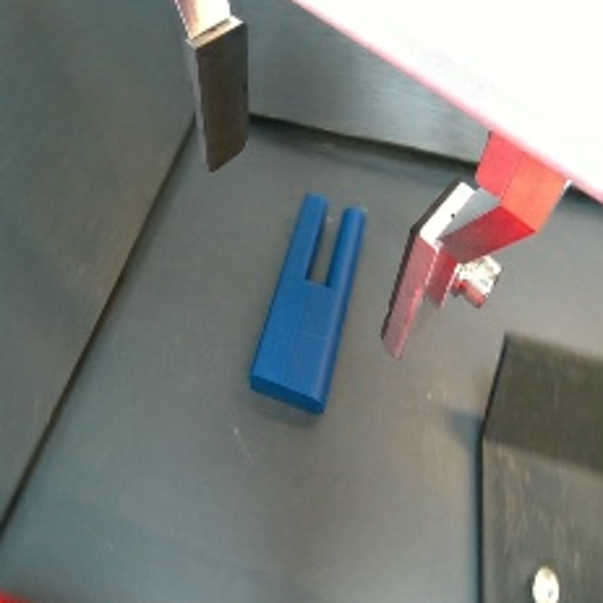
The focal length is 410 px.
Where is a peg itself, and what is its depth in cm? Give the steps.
Pixel: (304, 301)
Opposite edges: (275, 293), (345, 313)
Apparent size = √((345 − 275)² + (313 − 293)²) = 73 px
Physical size ≈ 3.9 cm
Depth = focal length × physical size ÷ apparent size = 410 × 3.9 ÷ 73 = 21.9 cm
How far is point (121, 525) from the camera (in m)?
0.19
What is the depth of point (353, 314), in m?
0.23
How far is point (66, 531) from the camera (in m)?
0.18
